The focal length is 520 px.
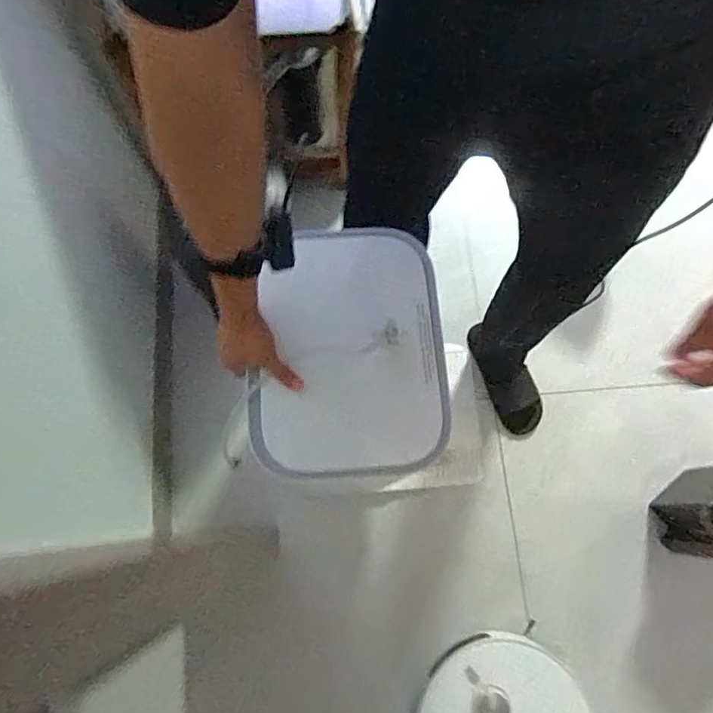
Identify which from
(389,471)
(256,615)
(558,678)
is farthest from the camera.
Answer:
(256,615)

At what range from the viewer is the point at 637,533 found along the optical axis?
1172mm

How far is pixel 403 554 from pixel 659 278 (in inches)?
35.67

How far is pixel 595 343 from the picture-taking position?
128.2 cm

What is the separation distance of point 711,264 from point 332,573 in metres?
1.154

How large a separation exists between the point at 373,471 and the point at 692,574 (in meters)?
1.075

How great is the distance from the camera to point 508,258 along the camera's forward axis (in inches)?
53.36

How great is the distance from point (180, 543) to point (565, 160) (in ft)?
3.397

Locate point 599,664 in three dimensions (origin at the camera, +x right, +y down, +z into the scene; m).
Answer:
(0.510, 0.646, 1.085)

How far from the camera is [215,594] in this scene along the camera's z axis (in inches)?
44.32

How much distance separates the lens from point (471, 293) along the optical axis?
1379 millimetres

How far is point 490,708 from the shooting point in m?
0.995

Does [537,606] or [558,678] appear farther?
[537,606]

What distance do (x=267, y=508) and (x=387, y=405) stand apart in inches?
26.72

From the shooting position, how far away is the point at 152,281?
118.9cm

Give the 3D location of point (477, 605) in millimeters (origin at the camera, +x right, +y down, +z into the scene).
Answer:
(269, 554, 1152)

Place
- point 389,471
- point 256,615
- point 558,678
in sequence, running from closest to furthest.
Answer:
point 389,471, point 558,678, point 256,615

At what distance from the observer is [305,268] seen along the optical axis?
674 mm

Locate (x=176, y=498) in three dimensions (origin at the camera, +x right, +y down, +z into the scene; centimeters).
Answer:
(-40.1, 31.5, 115.3)

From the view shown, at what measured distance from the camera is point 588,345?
1.283 metres

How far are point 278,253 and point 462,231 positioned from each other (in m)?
0.912

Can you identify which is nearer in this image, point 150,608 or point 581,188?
point 581,188

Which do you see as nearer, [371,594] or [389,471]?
[389,471]
